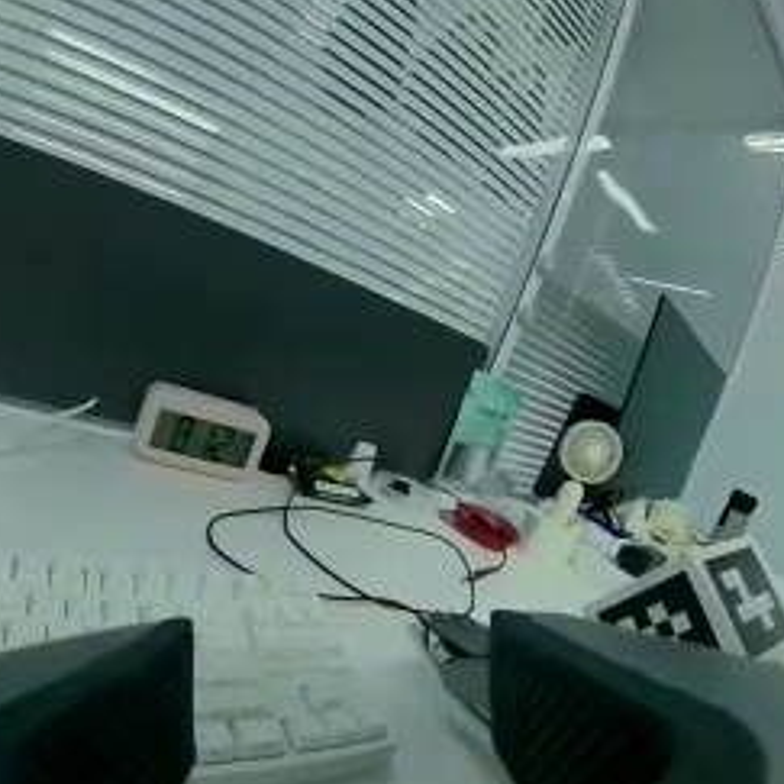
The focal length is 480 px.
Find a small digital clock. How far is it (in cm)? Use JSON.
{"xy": [185, 430], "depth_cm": 48.8}
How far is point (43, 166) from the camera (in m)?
0.382
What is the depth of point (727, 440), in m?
1.546
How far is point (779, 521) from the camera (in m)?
1.373
